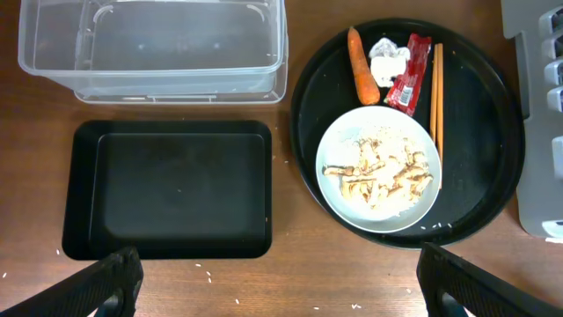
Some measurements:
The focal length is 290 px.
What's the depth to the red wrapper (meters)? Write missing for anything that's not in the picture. Estimated at 0.452 meters.
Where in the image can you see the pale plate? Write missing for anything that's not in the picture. (352, 128)
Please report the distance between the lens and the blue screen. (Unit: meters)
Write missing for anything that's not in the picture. missing
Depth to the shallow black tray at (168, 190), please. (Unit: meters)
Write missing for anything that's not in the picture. I'd estimate 0.415 meters.
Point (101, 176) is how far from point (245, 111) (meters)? Approximately 0.232 meters.
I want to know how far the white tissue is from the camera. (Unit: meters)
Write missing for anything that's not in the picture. About 0.437 meters from the camera.
